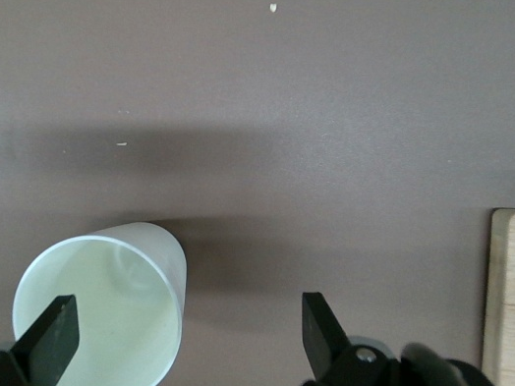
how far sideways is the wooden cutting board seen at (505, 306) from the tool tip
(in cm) Roughly 17.6 centimeters to the right.
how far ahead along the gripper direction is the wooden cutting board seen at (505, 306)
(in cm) It's 4.5 centimeters.
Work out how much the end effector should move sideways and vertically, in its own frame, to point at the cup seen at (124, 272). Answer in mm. It's 47 millimeters to the left and 23 millimeters down in the gripper's frame.
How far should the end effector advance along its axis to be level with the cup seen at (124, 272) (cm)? Still 8.1 centimeters.
